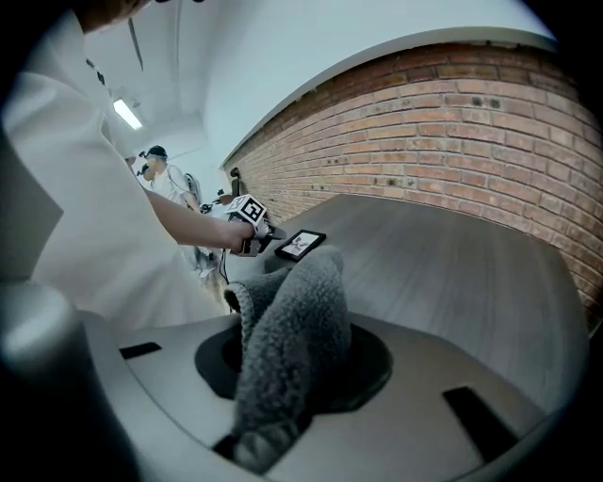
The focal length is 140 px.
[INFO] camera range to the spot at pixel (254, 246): 38.7 centimetres
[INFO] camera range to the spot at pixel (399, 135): 47.5 centimetres
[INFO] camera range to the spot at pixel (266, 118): 95.9 centimetres
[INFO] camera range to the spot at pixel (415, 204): 55.2 centimetres
